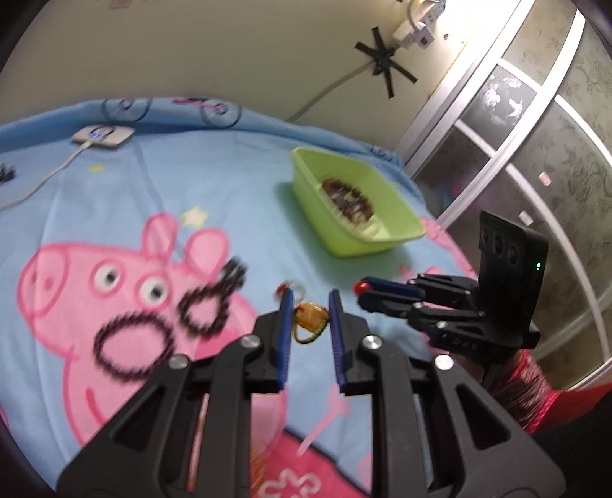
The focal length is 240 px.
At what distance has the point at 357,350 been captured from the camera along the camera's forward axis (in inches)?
3.07

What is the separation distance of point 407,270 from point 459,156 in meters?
0.48

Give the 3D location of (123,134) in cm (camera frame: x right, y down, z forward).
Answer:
(-25.9, -15.1, 22.8)

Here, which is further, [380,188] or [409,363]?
[380,188]

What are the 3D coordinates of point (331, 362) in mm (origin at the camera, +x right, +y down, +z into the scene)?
(19, 101, 181)

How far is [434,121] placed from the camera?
570 millimetres

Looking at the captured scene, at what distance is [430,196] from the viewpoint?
0.67m

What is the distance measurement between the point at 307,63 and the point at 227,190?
28.8 centimetres

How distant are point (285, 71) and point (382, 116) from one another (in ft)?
1.01

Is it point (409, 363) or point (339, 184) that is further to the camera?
point (339, 184)

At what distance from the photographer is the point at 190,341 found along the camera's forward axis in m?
0.14

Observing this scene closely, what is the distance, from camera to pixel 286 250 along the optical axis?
0.804ft

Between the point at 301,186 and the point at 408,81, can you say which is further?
the point at 408,81

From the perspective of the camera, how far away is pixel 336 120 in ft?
1.58

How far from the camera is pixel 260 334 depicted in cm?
8.7

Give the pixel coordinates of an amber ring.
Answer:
(311, 317)

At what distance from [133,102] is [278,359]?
0.38 meters

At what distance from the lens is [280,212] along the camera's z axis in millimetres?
281
